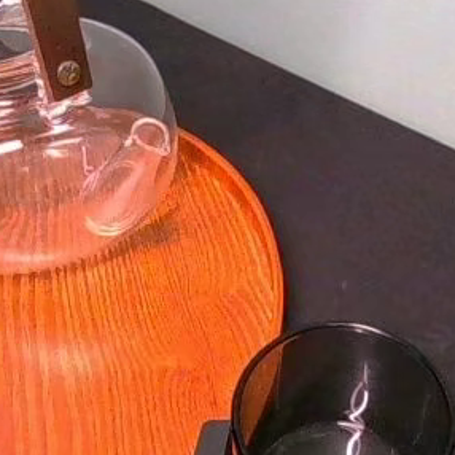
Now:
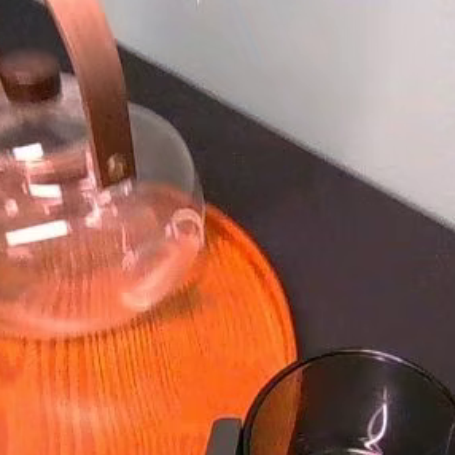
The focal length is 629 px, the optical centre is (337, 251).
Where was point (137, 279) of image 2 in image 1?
[102, 201]
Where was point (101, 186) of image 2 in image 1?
[52, 99]
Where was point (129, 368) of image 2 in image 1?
[101, 303]
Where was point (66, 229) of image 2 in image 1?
[17, 148]
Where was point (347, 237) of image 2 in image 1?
[336, 163]
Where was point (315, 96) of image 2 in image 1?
[298, 14]
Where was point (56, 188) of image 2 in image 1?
[4, 104]
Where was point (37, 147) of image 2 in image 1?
out of view
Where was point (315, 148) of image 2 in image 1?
[300, 73]
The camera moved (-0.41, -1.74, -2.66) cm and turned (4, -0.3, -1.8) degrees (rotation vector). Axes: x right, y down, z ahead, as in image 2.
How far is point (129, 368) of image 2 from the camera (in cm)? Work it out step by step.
Same point in image 1: (101, 303)
Lens distortion: small
Without the rotation = (101, 303) rotated by (-4, 0.3, 1.8) degrees = (101, 340)
Disparity in x = 101 - 129 = -28 px
Pixels from centre = 101 - 337 = -236 px
Depth = (focal length * move right - pixels from centre * move ahead) / disparity = (629 * (-0.41) - (-236) * (-2.66)) / (-28) = (-257.89 - 627.76) / (-28) = -885.65 / (-28) = 31.6 cm
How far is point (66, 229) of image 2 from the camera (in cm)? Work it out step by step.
Same point in image 1: (17, 148)
Lens distortion: small
Without the rotation = (17, 148) rotated by (-4, 0.3, 1.8) degrees = (27, 183)
Disparity in y = 183 - 229 = -46 px
Pixels from centre = 183 - 251 = -68 px
Depth = (focal length * move down - pixels from centre * move ahead) / disparity = (629 * (-1.74) - (-68) * (-2.66)) / (-46) = (-1094.46 - 180.88) / (-46) = -1275.34 / (-46) = 27.7 cm
